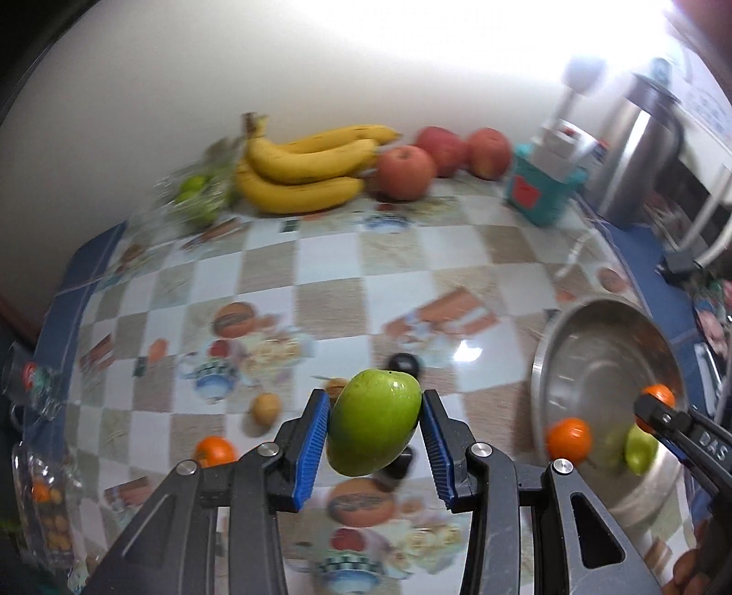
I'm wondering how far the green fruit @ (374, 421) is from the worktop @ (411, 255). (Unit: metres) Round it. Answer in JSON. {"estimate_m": 0.21}
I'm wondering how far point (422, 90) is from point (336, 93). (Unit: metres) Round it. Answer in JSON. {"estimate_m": 0.13}
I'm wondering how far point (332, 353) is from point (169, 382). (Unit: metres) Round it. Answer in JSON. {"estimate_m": 0.17}
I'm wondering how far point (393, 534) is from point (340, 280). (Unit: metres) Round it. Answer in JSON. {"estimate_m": 0.23}
